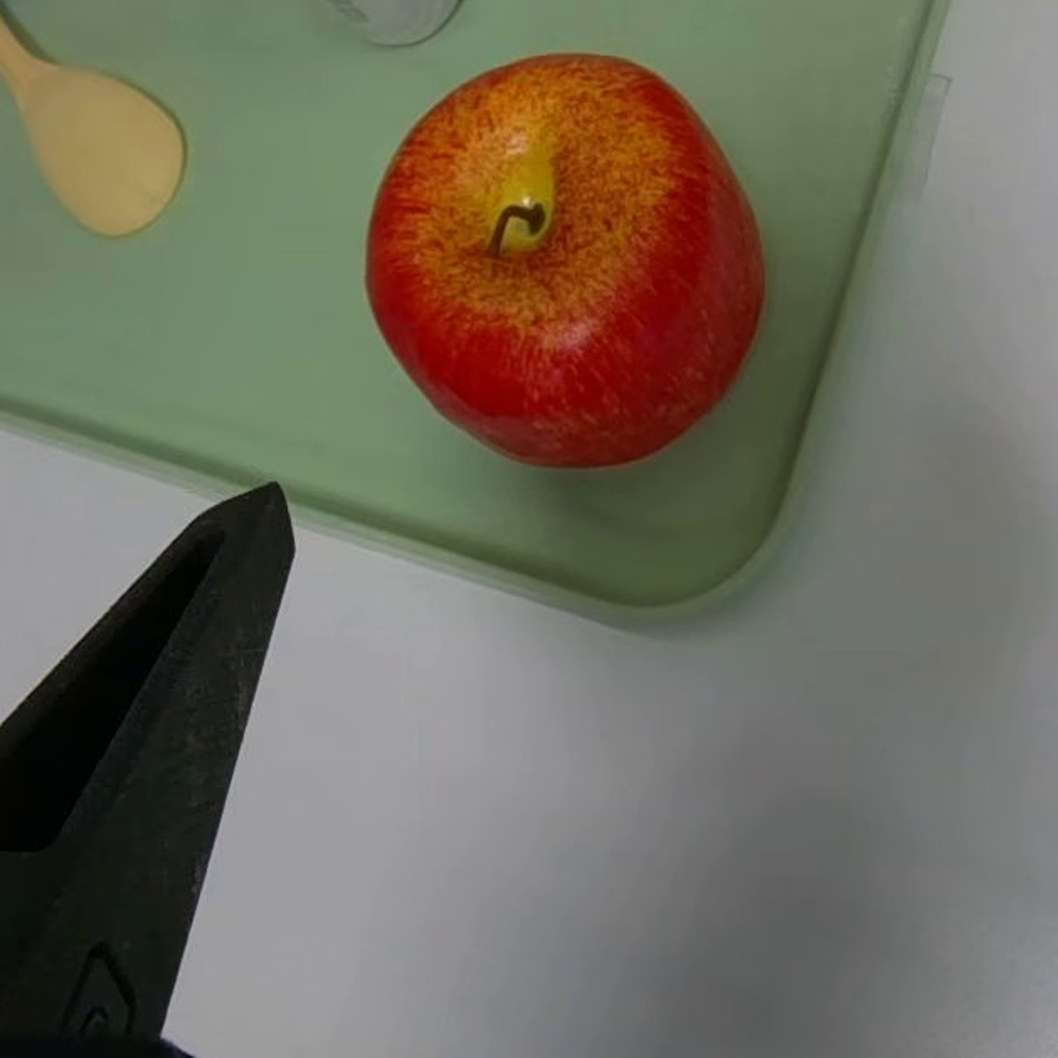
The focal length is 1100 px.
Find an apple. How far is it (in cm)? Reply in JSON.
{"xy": [564, 256], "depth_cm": 19.4}
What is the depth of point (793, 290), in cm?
25.1
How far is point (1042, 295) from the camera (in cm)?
23.5
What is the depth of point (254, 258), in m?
0.303
